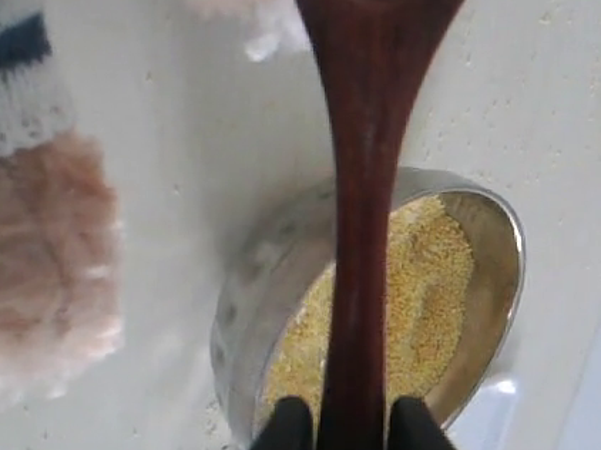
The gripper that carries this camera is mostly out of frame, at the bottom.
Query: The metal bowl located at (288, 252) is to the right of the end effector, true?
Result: No.
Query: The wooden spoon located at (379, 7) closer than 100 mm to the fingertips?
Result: Yes.
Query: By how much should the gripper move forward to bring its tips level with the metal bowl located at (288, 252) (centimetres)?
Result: ~11.2 cm.
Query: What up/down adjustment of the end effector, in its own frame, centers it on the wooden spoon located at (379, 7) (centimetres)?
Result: 7.1 cm up.
